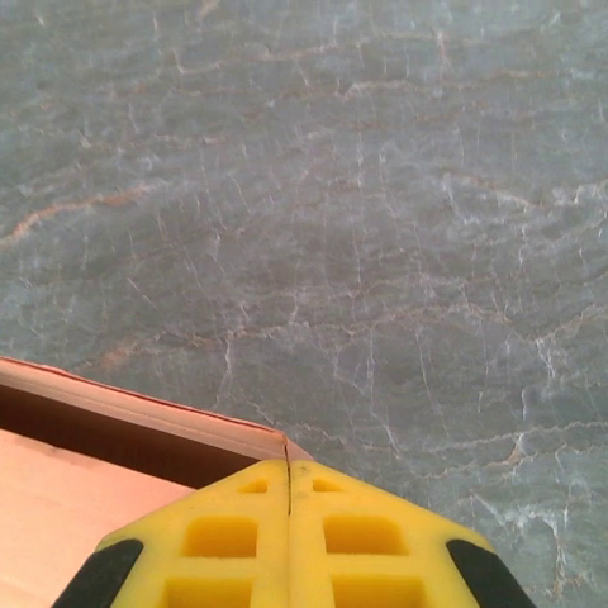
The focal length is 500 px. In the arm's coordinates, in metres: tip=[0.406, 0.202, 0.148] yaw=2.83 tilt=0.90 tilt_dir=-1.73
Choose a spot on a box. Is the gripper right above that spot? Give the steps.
Box: pixel (15, 461)
Where the gripper would land: (352, 508)
Gap right in the picture: about -0.081 m
Gap up in the picture: about 0.009 m
Picture right, in the arm's axes = (cos(yaw), sin(yaw)) = (cos(2.83), sin(2.83)) = (-0.952, 0.307)
Picture up, in the arm's axes = (-sin(yaw), cos(yaw)) = (-0.307, -0.952)
Move = gap right * picture right + gap up * picture up = -0.081 * (-0.952, 0.307) + 0.009 * (-0.307, -0.952) = (0.074, -0.033) m
Target = tip + move = (0.406, 0.202) + (0.074, -0.033) = (0.480, 0.169) m
Length of the move = sqrt(0.074^2 + (-0.033)^2) = 0.081 m
Lined up (within 0.02 m)? 0.081 >= 0.02, so no
